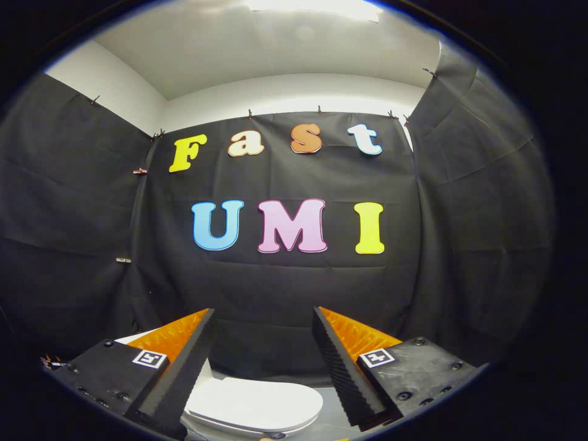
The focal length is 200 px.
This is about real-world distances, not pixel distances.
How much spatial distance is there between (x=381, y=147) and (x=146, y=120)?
248.1cm

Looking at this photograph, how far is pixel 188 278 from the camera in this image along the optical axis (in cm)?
101.2

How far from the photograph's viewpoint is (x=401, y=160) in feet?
3.738

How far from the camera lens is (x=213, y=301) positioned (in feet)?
3.171

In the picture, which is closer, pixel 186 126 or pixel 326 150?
pixel 326 150

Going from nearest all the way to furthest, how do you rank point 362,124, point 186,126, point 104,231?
point 104,231, point 362,124, point 186,126

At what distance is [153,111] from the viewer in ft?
5.653

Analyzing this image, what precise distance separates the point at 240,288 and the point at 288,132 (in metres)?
1.206

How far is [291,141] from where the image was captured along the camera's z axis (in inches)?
50.02

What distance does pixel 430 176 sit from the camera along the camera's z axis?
955mm

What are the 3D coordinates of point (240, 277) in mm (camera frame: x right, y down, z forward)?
(-277, 343, 991)

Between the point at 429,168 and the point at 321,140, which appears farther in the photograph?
the point at 321,140

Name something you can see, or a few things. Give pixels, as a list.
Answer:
- bright light panel (310, 6)

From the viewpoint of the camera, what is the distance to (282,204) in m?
1.105

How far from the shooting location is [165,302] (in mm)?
998

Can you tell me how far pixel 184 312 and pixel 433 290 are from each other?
1.432m

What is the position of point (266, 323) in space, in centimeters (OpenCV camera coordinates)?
(-13.1, 62.0, 91.7)

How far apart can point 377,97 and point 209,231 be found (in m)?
2.051
